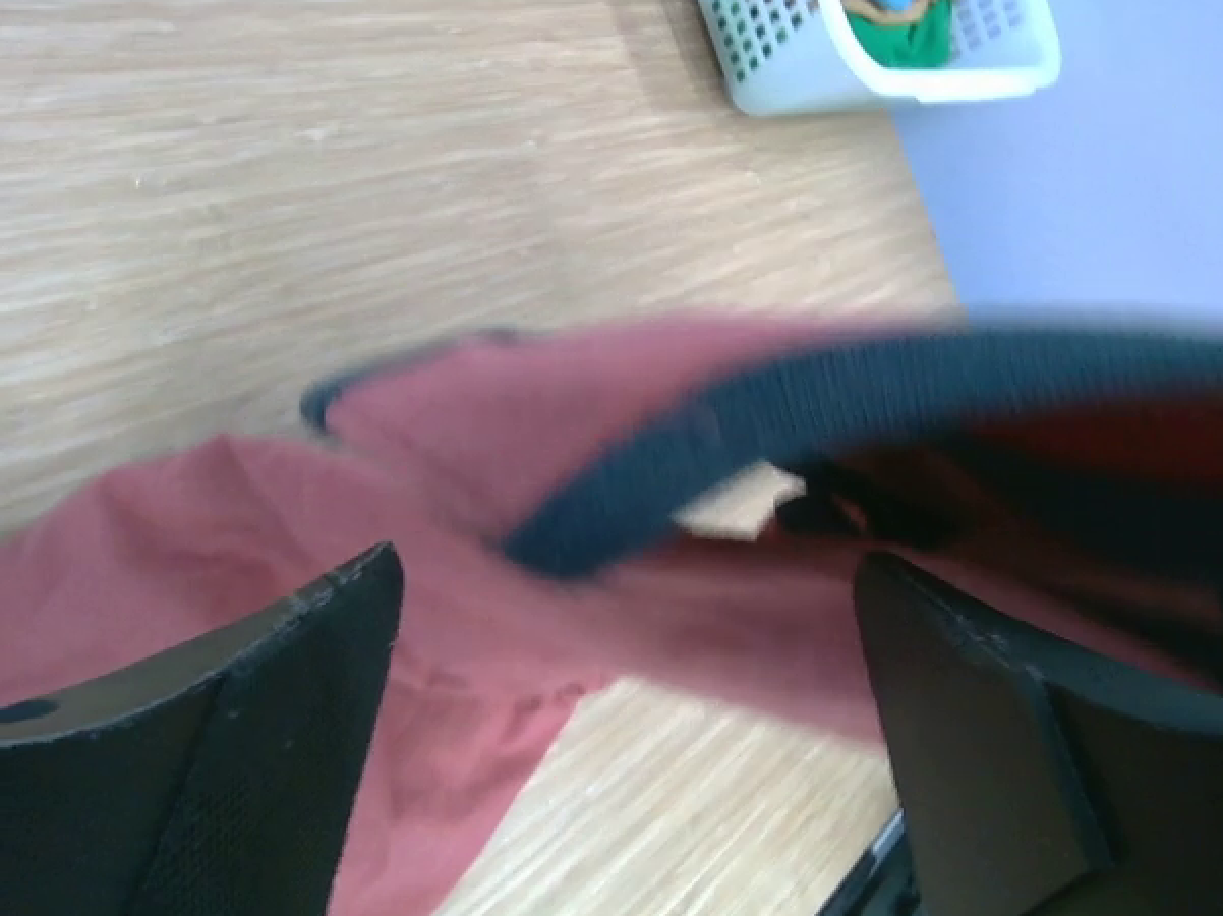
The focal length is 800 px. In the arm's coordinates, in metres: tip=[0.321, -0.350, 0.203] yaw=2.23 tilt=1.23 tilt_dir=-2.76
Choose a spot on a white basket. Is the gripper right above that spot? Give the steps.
White basket: pixel (788, 49)
Spot straight below the gripper: (331, 625)
Gap right in the image ≈ 0.181 m
Gap up in the image ≈ 0.300 m
Image right, in the arm's axes = (cos(yaw), sin(yaw)) = (cos(2.23), sin(2.23)) = (-0.612, 0.790)
Image up, in the arm's axes = (-sin(yaw), cos(yaw)) = (-0.790, -0.612)
Move = gap right * image right + gap up * image up = 0.181 * (-0.612, 0.790) + 0.300 * (-0.790, -0.612) = (-0.348, -0.041) m
Target = tip + move = (0.321, -0.350) + (-0.348, -0.041) = (-0.027, -0.391) m
Length of the move = sqrt((-0.348)^2 + (-0.041)^2) = 0.350 m
Lined up (within 0.02 m)? 0.350 >= 0.02, so no
